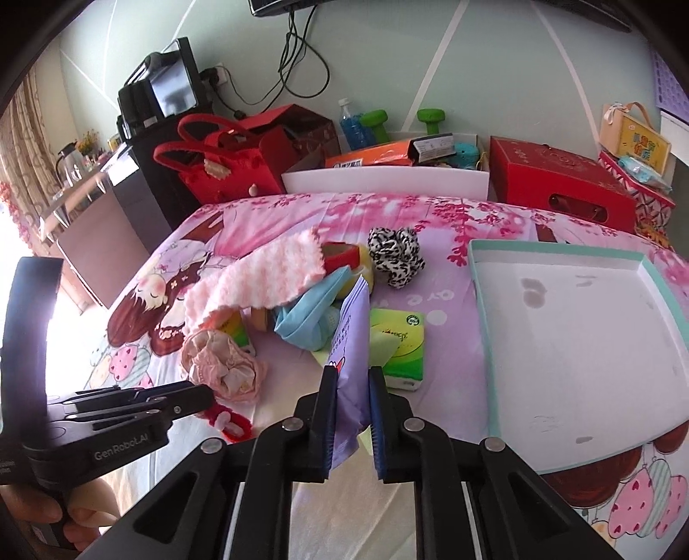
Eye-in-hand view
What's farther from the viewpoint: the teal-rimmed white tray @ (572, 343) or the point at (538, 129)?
The point at (538, 129) is the farther one.
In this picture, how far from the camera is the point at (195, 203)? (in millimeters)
Approximately 649 mm.
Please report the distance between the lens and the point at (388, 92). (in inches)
21.0 in or so.
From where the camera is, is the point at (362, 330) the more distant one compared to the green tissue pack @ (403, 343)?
No
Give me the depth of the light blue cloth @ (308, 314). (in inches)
It's roughly 7.5 in from the lens.
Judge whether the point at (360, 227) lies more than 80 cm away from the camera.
No
